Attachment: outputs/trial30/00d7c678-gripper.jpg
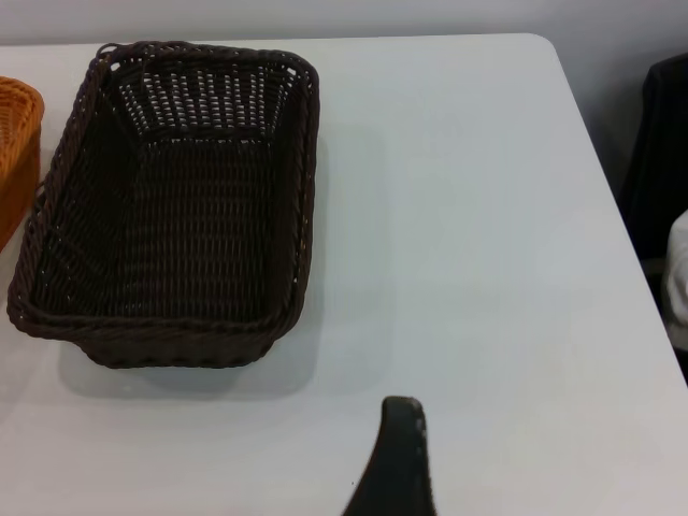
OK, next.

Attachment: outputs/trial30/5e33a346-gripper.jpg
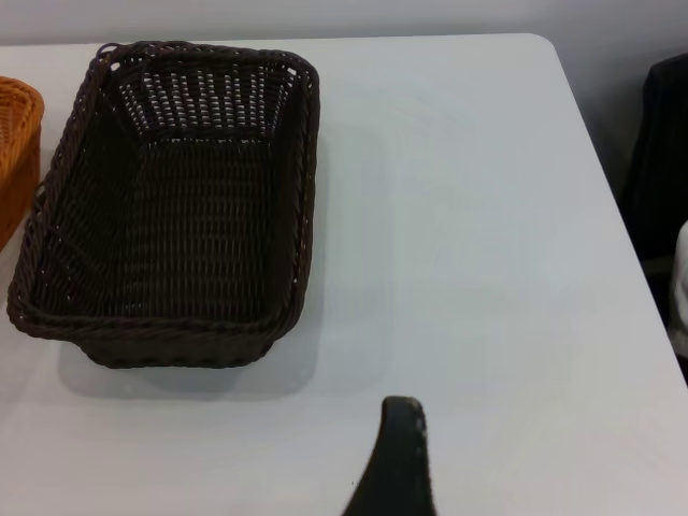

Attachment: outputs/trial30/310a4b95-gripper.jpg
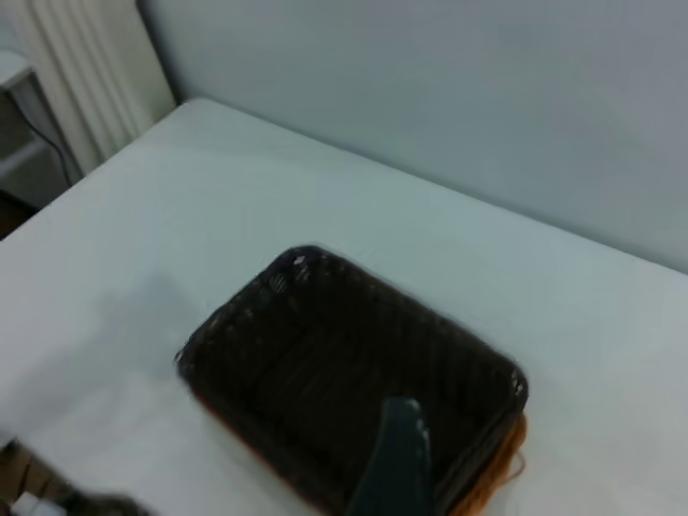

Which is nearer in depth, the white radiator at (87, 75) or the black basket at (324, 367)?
When the white radiator at (87, 75) and the black basket at (324, 367) are compared by distance to the camera, the closer is the black basket.

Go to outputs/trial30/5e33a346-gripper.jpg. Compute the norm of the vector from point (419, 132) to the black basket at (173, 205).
Point (419, 132) and the black basket at (173, 205) are 25.8 cm apart.

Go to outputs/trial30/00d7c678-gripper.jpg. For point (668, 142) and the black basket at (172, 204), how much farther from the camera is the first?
Point (668, 142) is more remote from the camera than the black basket at (172, 204) by 19.3 cm.

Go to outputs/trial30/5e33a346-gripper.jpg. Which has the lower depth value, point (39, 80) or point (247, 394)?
Checking point (39, 80) against point (247, 394), the one with less depth is point (247, 394).

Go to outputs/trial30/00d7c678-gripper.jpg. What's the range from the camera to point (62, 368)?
The camera's distance to point (62, 368) comes out to 51.6 cm.

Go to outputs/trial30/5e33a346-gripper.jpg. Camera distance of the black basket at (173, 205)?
Relative to the camera, the black basket at (173, 205) sits at a depth of 60.9 cm.

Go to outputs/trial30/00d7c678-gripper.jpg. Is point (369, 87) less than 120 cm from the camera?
yep

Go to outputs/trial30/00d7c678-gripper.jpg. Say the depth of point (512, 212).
Looking through the camera, point (512, 212) is about 61.2 cm away.

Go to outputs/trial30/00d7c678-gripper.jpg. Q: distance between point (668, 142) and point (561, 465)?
The Euclidean distance from point (668, 142) to point (561, 465) measures 50.2 cm.

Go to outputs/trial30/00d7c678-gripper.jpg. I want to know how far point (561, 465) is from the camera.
The z-distance from the camera to point (561, 465) is 47.5 cm.

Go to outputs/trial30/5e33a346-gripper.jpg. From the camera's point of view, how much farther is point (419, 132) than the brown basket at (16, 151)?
Seen from the camera, point (419, 132) lies further off than the brown basket at (16, 151) by about 10.7 cm.

